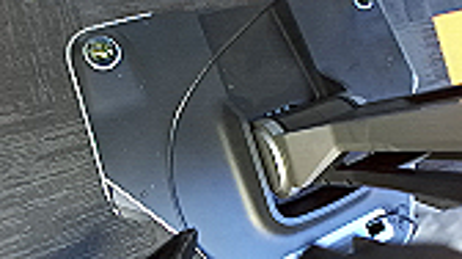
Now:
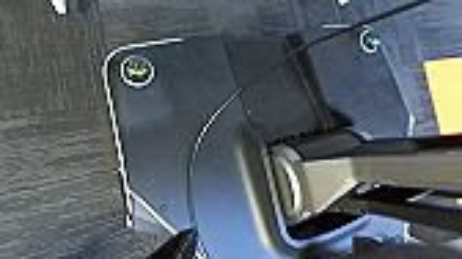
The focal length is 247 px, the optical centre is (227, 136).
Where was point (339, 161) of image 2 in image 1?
[319, 129]
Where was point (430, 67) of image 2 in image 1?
[439, 21]
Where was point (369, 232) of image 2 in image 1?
[370, 203]
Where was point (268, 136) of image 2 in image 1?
[254, 111]
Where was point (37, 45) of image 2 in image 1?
[11, 38]
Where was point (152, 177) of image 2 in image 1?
[129, 164]
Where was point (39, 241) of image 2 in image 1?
[41, 233]
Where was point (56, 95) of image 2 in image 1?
[38, 88]
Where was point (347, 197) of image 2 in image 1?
[333, 167]
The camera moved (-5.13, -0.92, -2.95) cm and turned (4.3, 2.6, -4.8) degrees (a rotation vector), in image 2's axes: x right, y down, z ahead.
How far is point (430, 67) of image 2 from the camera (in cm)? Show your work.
Match in image 1: (439, 21)
Lens distortion: small
Corrected for the turn = (439, 21) rotated by (-4.3, -2.6, 4.8) degrees = (422, 63)
Shift in x = 422 - 430 = -8 px, too small to triangulate
Depth ≈ 107.0 cm
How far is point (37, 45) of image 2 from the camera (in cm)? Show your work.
Match in image 1: (11, 38)
Lens distortion: small
Corrected for the turn = (11, 38) rotated by (-4.3, -2.6, 4.8) degrees = (6, 37)
Shift in x = 6 - 37 = -31 px
Pixels from centre = 6 - 227 = -221 px
Depth = (focal length · move right - pixels from centre · move ahead) / shift = (247 · (-5.13) - (-221) · (-2.95)) / (-31) = (-1267.11 - 651.95) / (-31) = -1919.06 / (-31) = 61.9 cm
